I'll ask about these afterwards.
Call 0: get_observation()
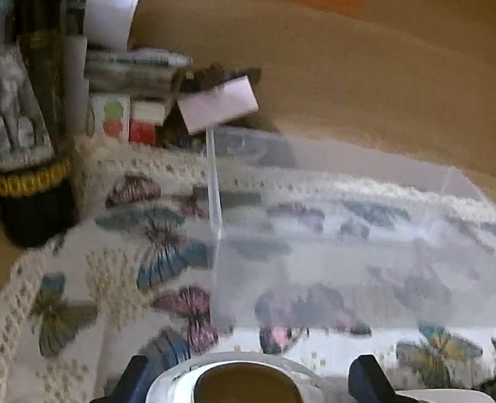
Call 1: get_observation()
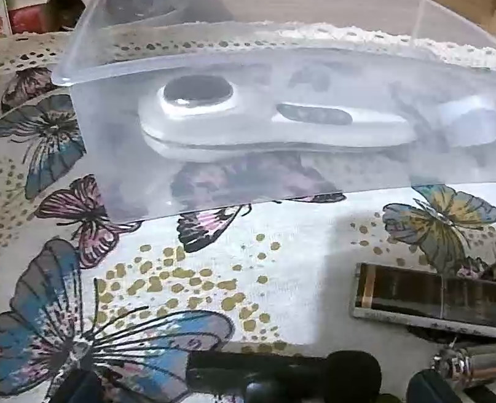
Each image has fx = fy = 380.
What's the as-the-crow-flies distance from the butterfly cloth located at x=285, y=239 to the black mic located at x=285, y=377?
6.6cm
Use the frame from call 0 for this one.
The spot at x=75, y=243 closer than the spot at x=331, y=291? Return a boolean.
False
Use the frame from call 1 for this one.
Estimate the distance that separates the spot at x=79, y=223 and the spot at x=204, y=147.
6.7cm
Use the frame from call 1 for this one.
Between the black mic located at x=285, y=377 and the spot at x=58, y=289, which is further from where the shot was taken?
The spot at x=58, y=289
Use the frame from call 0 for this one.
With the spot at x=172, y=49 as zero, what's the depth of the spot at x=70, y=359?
-21.3cm
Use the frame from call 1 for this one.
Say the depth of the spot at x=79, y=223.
15.6cm
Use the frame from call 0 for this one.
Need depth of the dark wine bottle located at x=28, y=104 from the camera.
21.6cm
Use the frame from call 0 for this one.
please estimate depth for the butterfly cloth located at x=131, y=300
22.8cm
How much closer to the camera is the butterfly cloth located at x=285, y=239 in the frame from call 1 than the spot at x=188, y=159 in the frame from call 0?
18.3cm
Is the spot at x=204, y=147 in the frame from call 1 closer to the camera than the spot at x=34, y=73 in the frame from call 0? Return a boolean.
True
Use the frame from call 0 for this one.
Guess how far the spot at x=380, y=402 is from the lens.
8.0cm
